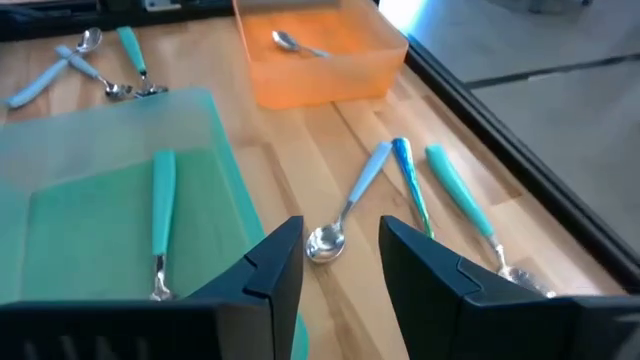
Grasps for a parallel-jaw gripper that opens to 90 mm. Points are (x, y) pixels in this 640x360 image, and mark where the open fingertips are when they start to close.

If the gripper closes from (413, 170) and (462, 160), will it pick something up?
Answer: Yes

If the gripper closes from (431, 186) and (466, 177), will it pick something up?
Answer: Yes

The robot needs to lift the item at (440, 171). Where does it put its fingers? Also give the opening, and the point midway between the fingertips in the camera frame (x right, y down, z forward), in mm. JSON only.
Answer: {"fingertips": [[439, 195], [471, 187]], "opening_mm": 38, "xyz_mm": [136, 12, 323]}

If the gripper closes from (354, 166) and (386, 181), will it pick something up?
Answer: Yes

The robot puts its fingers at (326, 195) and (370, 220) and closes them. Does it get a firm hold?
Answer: No

